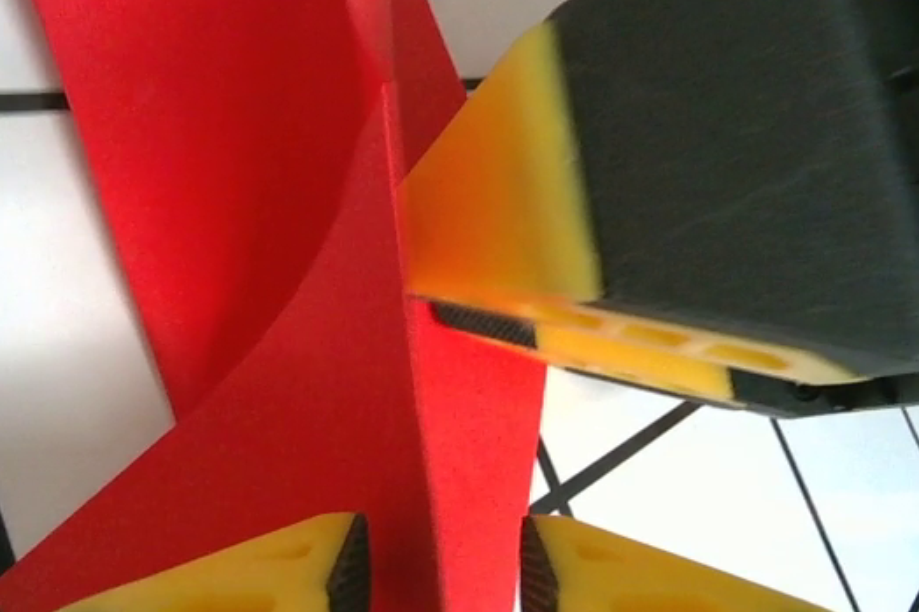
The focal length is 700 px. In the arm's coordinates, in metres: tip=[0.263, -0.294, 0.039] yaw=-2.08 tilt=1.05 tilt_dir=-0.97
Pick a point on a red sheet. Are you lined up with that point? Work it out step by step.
Red sheet: pixel (241, 62)
Spot straight below the gripper: (329, 557)
Offset right in the image ≈ -0.029 m
Offset up in the image ≈ 0.088 m
Image right, in the arm's axes = (cos(yaw), sin(yaw)) = (cos(-2.08), sin(-2.08)) = (-0.487, -0.873)
Image up, in the arm's axes = (-sin(yaw), cos(yaw)) = (0.873, -0.487)
Move = offset right * image right + offset up * image up = -0.029 * (-0.487, -0.873) + 0.088 * (0.873, -0.487) = (0.091, -0.018) m
Goal = tip + move = (0.263, -0.294) + (0.091, -0.018) = (0.354, -0.312) m
Length of the move = sqrt(0.091^2 + (-0.018)^2) = 0.093 m
Lined up (within 0.02 m)? 0.093 >= 0.02, so no
